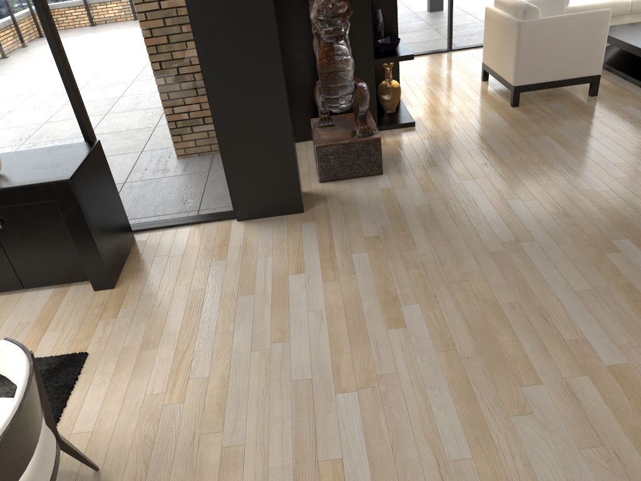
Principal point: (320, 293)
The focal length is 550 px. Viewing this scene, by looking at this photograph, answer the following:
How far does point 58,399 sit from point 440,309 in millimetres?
1959

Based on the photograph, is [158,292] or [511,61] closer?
[158,292]

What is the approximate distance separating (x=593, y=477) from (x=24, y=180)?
10.3 ft

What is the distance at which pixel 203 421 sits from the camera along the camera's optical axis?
2.46 metres

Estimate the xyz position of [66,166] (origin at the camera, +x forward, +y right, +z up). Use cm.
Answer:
(318, -146, 73)

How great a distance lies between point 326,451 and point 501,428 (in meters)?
0.72

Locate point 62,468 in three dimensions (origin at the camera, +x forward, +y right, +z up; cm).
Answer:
(233, -109, -74)

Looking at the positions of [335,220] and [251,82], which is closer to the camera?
[251,82]

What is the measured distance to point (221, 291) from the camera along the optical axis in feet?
10.8

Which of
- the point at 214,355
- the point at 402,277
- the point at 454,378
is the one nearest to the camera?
the point at 454,378

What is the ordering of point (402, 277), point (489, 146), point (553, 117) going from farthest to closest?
point (553, 117), point (489, 146), point (402, 277)

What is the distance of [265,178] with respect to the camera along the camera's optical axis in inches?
150

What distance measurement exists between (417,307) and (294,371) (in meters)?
0.77

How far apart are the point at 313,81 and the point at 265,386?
324 cm

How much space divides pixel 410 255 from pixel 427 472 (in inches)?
61.1

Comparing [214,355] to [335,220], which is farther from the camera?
[335,220]

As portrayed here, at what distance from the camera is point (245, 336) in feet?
9.56

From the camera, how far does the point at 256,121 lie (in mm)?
3591

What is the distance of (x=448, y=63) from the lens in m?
6.77

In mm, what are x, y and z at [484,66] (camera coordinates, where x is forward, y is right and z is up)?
(5908, 1750, 2423)

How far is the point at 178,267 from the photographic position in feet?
11.7

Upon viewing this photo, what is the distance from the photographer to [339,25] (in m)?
3.83

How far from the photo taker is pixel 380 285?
3143 millimetres
